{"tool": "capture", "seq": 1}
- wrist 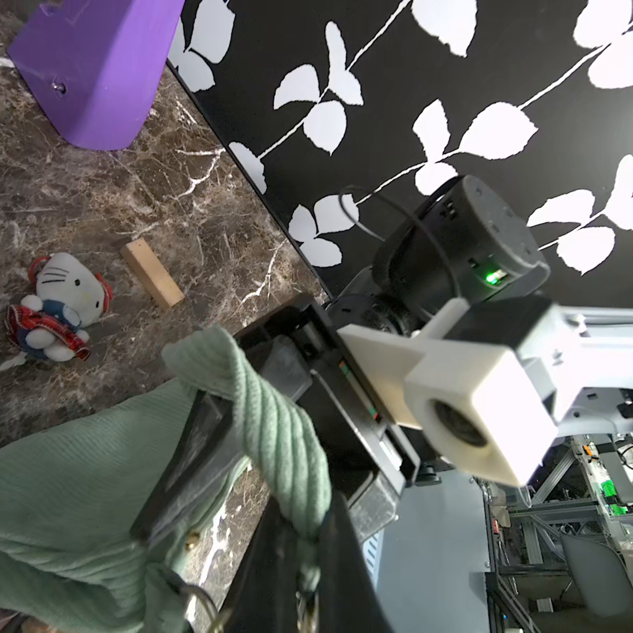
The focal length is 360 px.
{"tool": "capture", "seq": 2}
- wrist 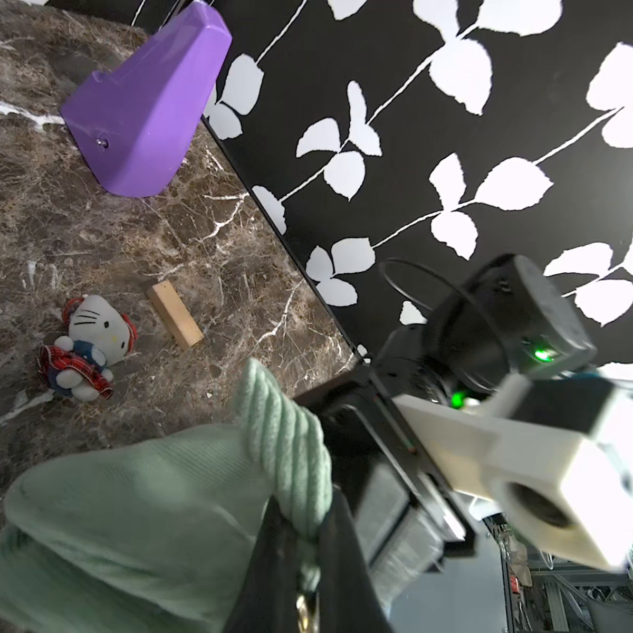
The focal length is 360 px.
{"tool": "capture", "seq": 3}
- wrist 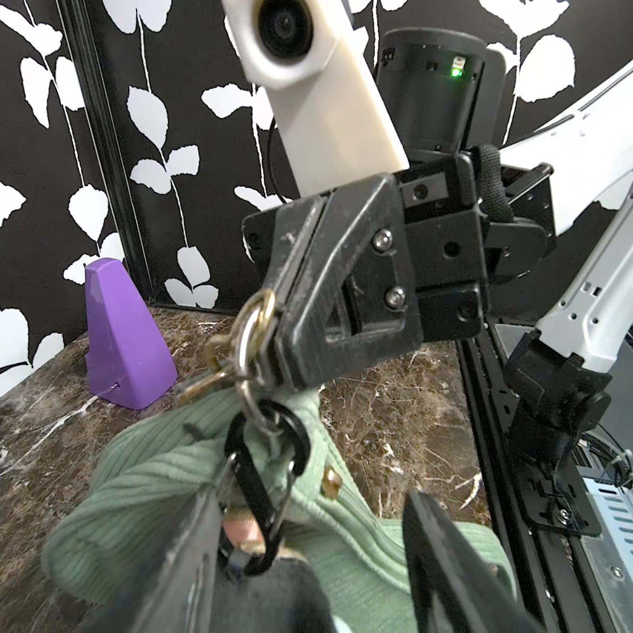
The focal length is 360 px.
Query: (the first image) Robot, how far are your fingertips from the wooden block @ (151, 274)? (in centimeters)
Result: Approx. 33.8 centimeters
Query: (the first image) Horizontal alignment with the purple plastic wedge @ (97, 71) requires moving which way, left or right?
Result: Left
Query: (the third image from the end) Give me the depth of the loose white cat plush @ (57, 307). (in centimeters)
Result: Approx. 27.3 centimeters
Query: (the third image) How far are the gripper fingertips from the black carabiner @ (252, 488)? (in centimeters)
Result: Approx. 1.8 centimeters
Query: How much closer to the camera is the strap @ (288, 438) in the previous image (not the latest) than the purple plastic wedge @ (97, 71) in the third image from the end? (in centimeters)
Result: 25.1 centimeters
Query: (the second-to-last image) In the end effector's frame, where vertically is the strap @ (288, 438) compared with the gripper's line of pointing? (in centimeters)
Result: Up: 2.5 centimeters
